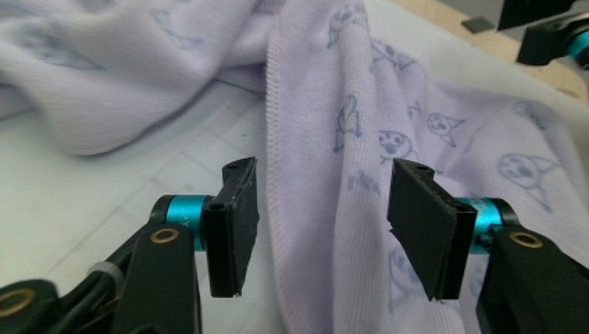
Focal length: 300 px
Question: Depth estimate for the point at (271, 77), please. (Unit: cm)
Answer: Roughly 13.0 centimeters.

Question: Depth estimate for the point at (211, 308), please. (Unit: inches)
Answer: Roughly 4.7 inches.

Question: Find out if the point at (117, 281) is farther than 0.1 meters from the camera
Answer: No.

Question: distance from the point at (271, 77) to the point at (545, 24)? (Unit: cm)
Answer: Roughly 15.3 centimeters.

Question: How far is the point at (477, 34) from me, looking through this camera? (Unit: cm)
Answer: Roughly 33.0 centimeters.

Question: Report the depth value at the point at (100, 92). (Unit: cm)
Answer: Roughly 13.9 centimeters.

